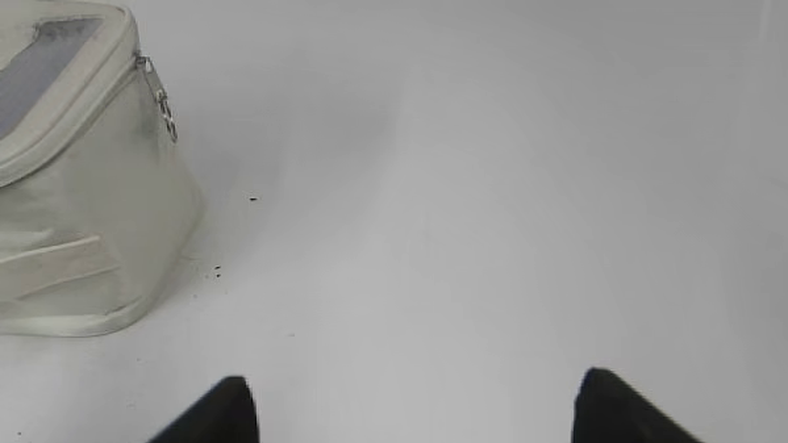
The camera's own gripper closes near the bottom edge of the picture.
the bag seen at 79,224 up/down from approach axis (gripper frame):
Down: 1.1 inches.
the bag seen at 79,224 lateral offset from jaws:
Left: 6.4 inches.
